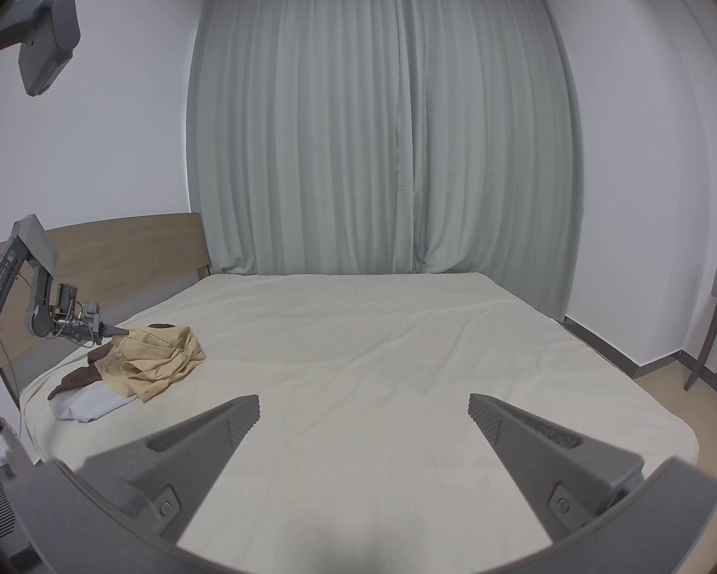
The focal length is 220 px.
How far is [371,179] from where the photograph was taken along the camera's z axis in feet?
4.296

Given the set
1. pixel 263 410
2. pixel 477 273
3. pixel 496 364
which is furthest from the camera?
pixel 477 273

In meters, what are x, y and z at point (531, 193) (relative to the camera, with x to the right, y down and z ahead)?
(1.129, -0.608, 1.169)

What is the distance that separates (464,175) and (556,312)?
1282 mm

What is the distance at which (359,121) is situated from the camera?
119.1 cm

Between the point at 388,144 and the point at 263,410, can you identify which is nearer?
the point at 263,410

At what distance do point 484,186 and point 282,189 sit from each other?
4.247 feet

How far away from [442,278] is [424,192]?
0.548 metres

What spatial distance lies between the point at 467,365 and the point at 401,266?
987 millimetres

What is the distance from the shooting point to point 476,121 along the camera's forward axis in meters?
1.085

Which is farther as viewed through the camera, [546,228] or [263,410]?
[546,228]

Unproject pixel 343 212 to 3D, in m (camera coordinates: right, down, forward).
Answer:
(-0.093, -0.465, 1.372)

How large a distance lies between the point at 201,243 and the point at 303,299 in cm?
102.2

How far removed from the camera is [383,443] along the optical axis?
34.8 cm

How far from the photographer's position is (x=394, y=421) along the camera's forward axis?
1.283 ft

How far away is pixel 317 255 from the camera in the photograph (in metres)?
1.487

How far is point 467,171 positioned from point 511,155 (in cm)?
34.9

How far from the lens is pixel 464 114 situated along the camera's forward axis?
1088 millimetres

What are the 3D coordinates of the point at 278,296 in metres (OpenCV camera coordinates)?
(-0.401, 0.048, 1.087)

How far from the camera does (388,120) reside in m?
1.178

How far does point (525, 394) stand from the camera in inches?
15.93

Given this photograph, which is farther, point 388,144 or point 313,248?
point 313,248

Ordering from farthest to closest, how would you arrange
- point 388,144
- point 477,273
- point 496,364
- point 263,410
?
point 477,273 > point 388,144 > point 496,364 > point 263,410
